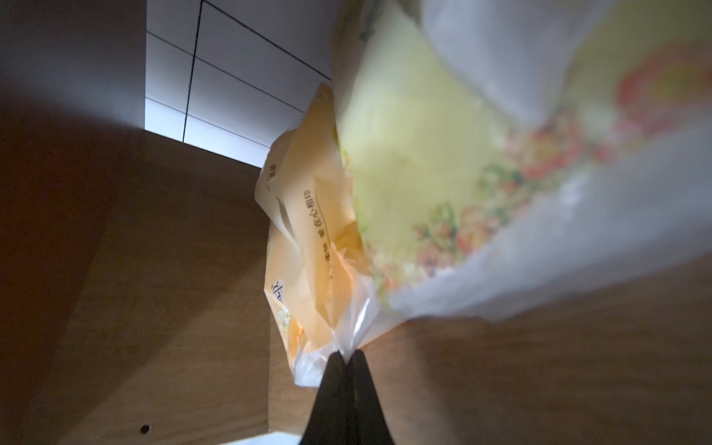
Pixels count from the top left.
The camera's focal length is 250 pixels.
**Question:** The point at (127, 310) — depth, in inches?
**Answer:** About 7.4 inches.

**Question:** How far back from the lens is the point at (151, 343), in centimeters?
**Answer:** About 18.8 centimeters.

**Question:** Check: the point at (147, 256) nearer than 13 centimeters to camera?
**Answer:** Nope.

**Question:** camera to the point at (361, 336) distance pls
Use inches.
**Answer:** About 3.5 inches.

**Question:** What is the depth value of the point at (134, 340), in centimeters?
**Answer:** About 18.3 centimeters.

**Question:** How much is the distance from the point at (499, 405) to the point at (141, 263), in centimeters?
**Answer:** About 25.2 centimeters.

